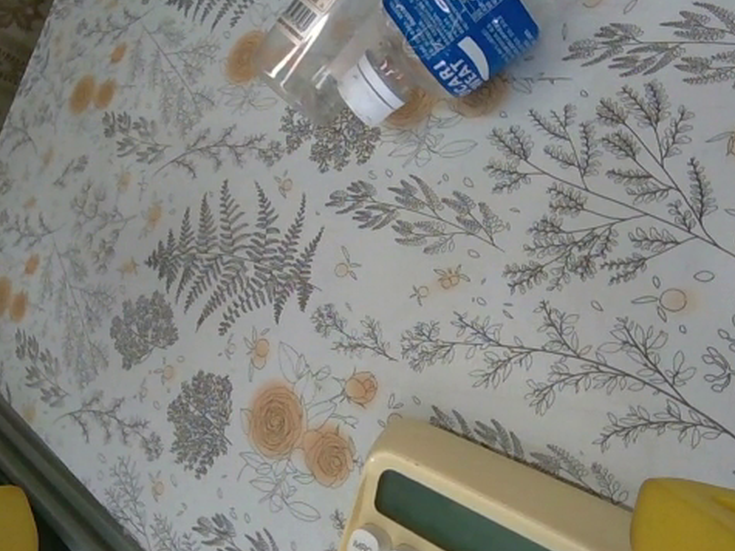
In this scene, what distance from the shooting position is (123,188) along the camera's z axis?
0.465 m

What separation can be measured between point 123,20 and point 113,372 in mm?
324

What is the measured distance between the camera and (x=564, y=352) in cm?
25.6

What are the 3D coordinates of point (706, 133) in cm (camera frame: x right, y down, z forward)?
(13.5, -5.6, 24.9)

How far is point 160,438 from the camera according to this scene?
0.374 metres

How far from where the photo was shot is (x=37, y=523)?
16.57 inches

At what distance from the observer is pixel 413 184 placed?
31.8 cm

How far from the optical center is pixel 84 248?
1.561 feet

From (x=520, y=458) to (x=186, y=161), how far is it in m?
0.305

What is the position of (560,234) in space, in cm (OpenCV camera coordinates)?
(8.4, -1.8, 27.0)

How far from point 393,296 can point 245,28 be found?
0.246m

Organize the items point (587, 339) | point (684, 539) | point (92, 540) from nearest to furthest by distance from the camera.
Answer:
point (684, 539)
point (587, 339)
point (92, 540)

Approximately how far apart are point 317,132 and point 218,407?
175 mm

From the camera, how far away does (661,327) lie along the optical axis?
0.239 metres

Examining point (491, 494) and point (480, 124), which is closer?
point (491, 494)

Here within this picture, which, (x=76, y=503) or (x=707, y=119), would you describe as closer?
(x=707, y=119)

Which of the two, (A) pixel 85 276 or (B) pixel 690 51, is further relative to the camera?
(A) pixel 85 276

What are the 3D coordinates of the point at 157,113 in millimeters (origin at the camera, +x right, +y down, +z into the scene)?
(-166, -127, 465)

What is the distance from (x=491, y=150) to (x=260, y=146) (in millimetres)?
160

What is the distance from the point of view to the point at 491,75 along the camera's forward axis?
286 mm

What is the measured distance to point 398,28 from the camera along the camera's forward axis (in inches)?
10.64

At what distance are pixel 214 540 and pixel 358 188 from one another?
0.213 m

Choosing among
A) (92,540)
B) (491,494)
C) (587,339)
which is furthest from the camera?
(92,540)
